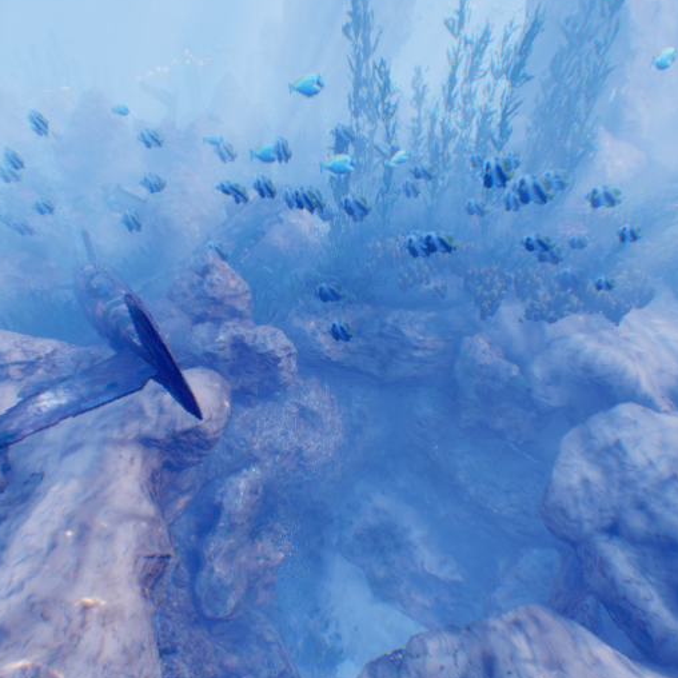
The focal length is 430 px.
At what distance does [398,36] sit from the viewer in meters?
31.9

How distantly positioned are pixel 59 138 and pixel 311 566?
24.0 m

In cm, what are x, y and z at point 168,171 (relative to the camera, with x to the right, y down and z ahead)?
(-930, -902, 2341)

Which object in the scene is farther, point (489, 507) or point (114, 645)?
point (489, 507)

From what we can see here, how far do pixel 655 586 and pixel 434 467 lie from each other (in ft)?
19.9

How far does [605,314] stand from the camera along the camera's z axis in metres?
11.2

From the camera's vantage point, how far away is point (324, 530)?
535 inches

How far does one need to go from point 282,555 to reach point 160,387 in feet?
17.0

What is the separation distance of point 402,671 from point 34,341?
30.7ft

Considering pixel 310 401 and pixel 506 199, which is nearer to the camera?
pixel 506 199

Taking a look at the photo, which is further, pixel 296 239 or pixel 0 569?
pixel 296 239

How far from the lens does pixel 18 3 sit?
200 feet

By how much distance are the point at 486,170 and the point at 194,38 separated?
67324 millimetres

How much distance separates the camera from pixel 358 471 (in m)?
13.2

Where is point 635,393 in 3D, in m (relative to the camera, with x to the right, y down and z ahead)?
(6.29, 1.19, 9.33)

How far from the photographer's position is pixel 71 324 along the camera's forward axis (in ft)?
37.8

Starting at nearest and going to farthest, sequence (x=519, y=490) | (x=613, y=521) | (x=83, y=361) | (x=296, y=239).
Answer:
1. (x=613, y=521)
2. (x=83, y=361)
3. (x=519, y=490)
4. (x=296, y=239)

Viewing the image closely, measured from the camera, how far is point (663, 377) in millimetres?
9611

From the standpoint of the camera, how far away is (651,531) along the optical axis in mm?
7309

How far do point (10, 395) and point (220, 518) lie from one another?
4.91m

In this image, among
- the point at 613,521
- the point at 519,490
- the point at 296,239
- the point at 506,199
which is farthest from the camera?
the point at 296,239

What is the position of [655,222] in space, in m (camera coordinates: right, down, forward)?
(10.46, -3.80, 14.92)

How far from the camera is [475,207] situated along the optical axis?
1121cm
